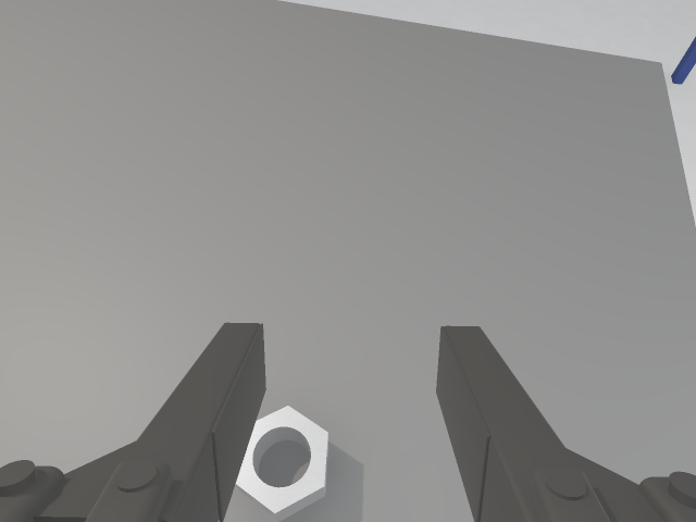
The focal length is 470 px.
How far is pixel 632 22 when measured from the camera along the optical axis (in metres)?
2.162

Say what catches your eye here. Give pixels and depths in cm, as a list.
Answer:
- nut (271, 435): 18.0 cm

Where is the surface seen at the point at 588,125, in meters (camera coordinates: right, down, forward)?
(0.162, -0.091, 0.317)

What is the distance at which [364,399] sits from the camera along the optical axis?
0.201m

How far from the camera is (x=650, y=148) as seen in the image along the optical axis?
30.5 cm

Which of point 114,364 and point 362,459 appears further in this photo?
point 114,364

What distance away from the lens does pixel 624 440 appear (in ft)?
0.632

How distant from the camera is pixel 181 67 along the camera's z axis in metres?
0.348

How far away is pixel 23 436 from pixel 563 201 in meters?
0.288

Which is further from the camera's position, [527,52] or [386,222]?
[527,52]

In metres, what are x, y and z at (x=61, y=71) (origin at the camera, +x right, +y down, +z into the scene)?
(-0.207, -0.137, 0.342)

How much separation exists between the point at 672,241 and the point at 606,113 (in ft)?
0.374

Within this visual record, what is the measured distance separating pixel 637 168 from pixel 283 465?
0.269 metres

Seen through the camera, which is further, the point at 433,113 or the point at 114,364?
the point at 433,113

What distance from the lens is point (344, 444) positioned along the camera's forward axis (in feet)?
0.622

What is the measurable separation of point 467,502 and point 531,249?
0.133 m

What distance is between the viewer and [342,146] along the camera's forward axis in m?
0.299

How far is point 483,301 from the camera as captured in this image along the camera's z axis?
231 mm
